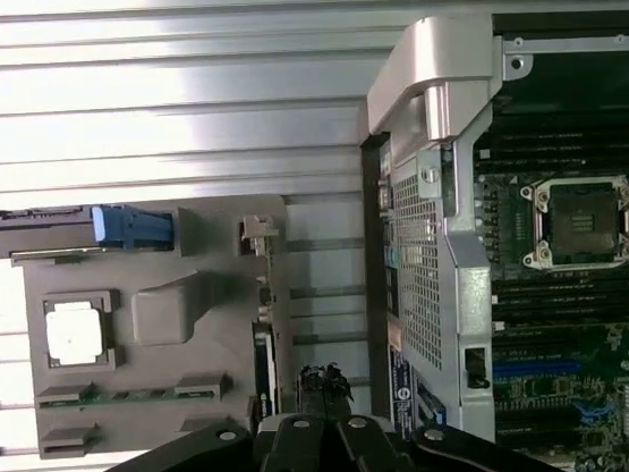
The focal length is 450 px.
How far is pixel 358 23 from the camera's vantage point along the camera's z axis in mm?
382

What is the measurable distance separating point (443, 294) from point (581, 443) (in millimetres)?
257

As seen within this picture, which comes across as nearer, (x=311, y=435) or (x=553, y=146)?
(x=311, y=435)

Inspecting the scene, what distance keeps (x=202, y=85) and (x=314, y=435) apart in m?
0.337

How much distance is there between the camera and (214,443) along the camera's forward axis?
95mm

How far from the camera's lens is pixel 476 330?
0.214 m

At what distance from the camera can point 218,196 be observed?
37.0 centimetres

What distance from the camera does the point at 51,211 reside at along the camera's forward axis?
0.215 meters

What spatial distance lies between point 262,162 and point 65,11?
20.7 cm

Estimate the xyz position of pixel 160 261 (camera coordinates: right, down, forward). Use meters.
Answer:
(-0.127, 0.021, 0.363)

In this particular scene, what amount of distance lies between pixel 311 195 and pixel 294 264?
6.0 cm

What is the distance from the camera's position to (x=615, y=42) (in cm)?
22.1

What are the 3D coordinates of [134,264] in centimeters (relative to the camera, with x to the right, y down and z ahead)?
(-14.8, 2.4, 36.1)

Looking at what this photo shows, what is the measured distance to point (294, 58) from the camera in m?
0.379

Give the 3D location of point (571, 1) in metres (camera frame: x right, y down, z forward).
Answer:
(0.218, -0.199, 0.391)

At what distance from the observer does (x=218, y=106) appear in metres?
0.377

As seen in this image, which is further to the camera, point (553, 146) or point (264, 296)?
point (553, 146)

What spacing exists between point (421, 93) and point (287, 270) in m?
0.194

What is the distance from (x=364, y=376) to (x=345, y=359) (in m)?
0.022

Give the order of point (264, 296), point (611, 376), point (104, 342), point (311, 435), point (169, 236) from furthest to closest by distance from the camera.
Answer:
point (611, 376)
point (104, 342)
point (169, 236)
point (264, 296)
point (311, 435)

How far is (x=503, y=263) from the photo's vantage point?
0.366 metres

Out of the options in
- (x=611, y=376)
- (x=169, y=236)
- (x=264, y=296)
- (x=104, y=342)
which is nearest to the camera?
(x=264, y=296)
